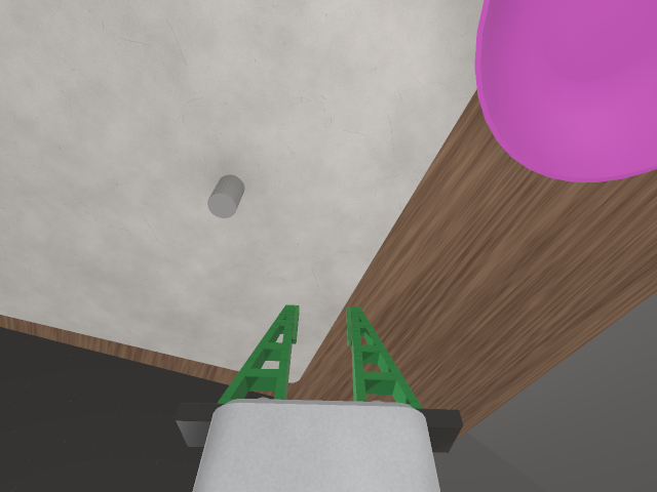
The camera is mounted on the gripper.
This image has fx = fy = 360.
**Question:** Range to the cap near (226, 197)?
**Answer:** 26.0 centimeters

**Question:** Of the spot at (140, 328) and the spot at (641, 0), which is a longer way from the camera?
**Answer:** the spot at (140, 328)

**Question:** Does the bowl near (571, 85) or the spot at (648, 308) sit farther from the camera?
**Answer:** the spot at (648, 308)

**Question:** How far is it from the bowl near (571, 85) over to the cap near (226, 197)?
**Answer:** 24.8 centimeters

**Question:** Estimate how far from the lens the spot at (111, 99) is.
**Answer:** 25.2 centimeters

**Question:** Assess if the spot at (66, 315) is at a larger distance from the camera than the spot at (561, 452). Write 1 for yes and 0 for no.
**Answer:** 0

